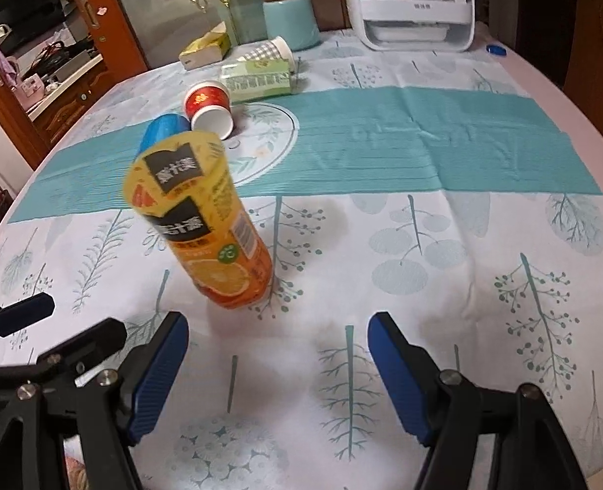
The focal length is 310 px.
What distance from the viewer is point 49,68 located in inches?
41.27

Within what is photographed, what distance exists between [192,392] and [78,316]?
16.3cm

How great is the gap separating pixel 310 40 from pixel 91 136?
0.518 metres

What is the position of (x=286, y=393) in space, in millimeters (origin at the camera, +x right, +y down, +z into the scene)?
(-9, 101, 189)

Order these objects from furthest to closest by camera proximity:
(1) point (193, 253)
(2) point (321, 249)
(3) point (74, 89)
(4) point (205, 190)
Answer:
(3) point (74, 89) > (2) point (321, 249) > (1) point (193, 253) > (4) point (205, 190)

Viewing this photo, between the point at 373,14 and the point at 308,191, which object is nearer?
the point at 308,191

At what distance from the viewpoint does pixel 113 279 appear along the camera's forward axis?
0.882 ft

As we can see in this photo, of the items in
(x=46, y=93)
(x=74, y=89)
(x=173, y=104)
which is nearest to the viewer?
(x=173, y=104)

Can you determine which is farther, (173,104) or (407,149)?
(173,104)

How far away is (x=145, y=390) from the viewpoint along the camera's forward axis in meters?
0.072

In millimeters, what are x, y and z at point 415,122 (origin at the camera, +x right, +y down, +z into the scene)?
(146, -151, 341)

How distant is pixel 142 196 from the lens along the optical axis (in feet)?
0.540

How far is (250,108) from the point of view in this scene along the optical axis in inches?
16.61

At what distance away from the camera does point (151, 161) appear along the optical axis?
17.0 cm

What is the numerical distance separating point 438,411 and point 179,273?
0.244m

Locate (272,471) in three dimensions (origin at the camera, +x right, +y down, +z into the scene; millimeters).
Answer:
(-16, 147, 157)

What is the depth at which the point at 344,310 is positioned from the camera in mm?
220

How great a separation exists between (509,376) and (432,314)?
8.0cm

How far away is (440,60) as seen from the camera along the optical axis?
0.454m

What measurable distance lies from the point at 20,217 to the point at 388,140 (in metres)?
0.642

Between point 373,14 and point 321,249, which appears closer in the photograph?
point 321,249

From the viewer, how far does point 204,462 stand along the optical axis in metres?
0.163

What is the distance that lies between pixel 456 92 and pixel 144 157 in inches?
17.13
